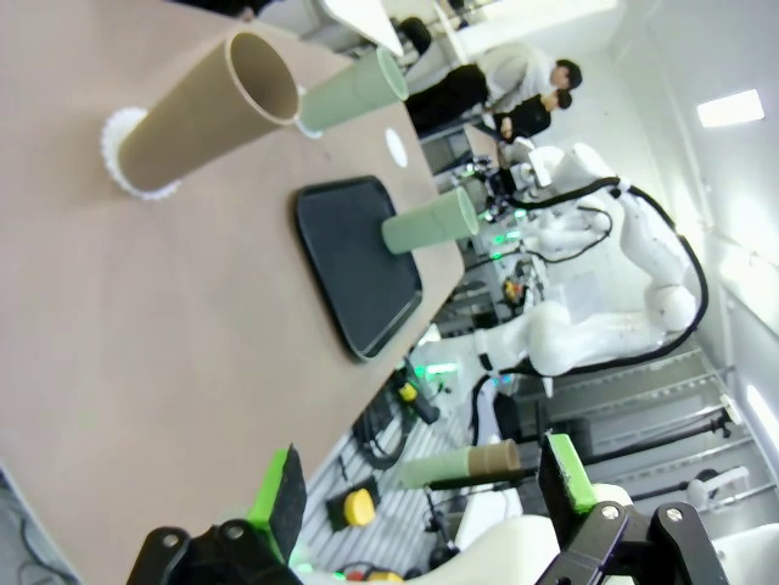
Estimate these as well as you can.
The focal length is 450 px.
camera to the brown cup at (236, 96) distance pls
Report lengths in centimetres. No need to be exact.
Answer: Roughly 27 centimetres from the viewpoint.
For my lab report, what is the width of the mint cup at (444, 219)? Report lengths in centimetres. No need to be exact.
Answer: About 7 centimetres, judging by the image.
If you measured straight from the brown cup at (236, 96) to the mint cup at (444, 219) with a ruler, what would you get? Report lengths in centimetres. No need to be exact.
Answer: Somewhere around 51 centimetres.
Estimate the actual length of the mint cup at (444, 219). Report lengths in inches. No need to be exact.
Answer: It's about 7 inches long.
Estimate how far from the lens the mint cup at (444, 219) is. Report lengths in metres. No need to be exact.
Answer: It's about 0.75 metres away.
